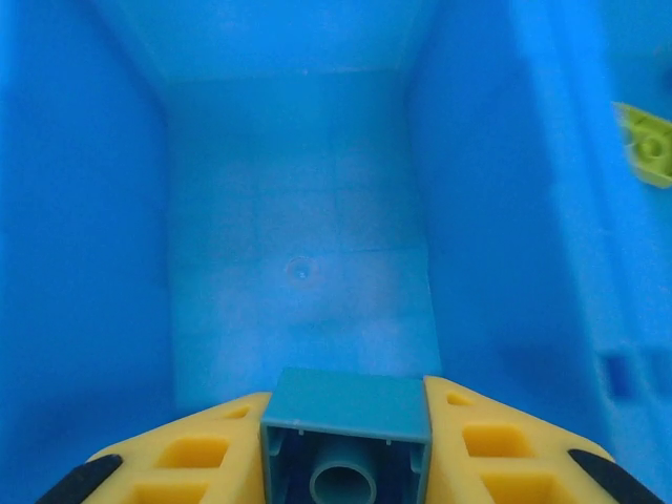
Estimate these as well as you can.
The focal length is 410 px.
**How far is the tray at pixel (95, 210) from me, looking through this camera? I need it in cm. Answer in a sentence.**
The distance between the lens and the tray at pixel (95, 210) is 13.3 centimetres.

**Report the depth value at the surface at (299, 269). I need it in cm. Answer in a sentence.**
Looking through the camera, the surface at (299, 269) is about 20.1 centimetres away.

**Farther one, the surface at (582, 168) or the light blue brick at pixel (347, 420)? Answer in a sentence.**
Comparing how far the surface at (582, 168) and the light blue brick at pixel (347, 420) are from the camera, the farther is the surface at (582, 168).

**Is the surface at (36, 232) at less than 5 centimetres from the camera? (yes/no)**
No

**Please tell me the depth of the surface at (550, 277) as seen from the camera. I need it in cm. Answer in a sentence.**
The z-distance from the camera to the surface at (550, 277) is 10.6 centimetres.

